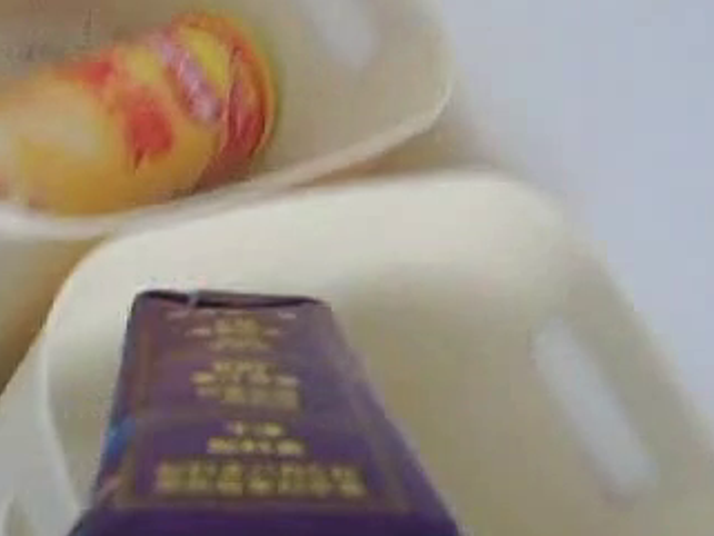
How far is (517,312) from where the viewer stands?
1.478 feet

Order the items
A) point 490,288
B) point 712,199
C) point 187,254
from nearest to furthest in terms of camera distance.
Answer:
1. point 187,254
2. point 712,199
3. point 490,288

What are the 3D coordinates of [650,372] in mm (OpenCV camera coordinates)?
(110, 39, 421)

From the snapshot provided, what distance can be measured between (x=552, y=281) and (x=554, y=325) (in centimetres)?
2.0

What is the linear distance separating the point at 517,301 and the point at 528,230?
34 mm

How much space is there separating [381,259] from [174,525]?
325 millimetres

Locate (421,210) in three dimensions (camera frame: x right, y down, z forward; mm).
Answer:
(23, -21, 396)

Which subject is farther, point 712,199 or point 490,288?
point 490,288

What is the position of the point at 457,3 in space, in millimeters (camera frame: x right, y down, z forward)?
(39, -105, 446)

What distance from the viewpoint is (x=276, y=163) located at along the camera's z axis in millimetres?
483

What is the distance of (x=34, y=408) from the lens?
26.3 centimetres

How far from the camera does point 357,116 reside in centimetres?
45.6

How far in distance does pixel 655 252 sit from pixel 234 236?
0.170 m

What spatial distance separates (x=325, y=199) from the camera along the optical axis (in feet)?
1.151

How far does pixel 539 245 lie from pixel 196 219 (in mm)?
166

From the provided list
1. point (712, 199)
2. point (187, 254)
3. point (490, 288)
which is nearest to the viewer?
point (187, 254)

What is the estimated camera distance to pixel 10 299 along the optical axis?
321 mm

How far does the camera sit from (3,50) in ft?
1.570

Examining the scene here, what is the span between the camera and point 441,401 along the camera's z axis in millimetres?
481

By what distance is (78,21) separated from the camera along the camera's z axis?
504 millimetres

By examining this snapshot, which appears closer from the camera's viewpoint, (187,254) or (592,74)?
(187,254)

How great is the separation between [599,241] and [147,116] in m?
0.181
